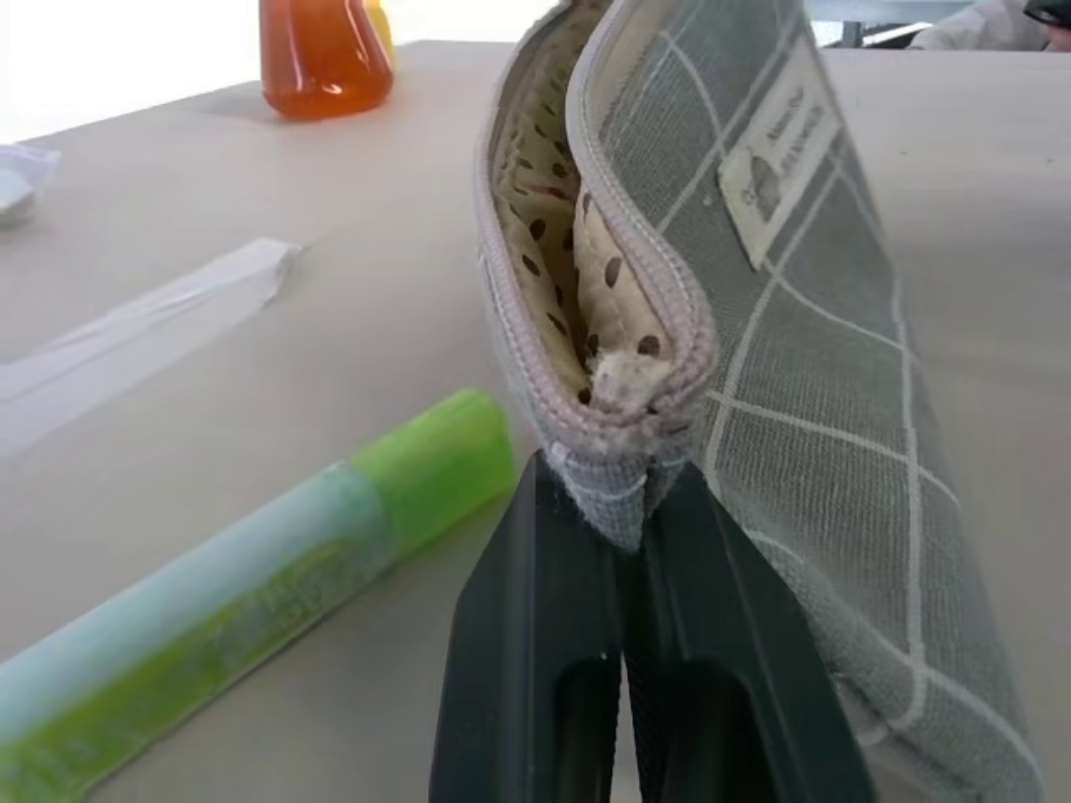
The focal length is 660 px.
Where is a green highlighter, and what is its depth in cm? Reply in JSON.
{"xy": [97, 690], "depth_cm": 10.8}
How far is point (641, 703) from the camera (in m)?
0.07
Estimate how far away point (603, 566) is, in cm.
6.5
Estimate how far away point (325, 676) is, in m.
0.12
